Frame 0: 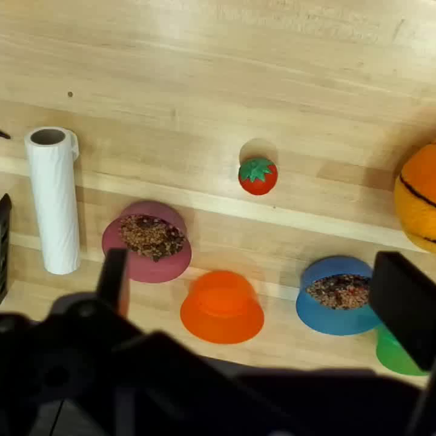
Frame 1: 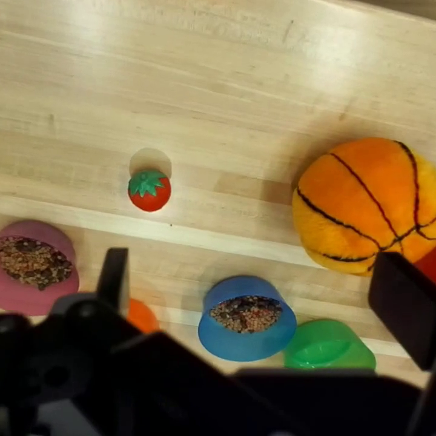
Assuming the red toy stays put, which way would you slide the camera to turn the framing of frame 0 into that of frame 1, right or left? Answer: Right
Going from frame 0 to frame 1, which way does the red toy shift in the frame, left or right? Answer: Left
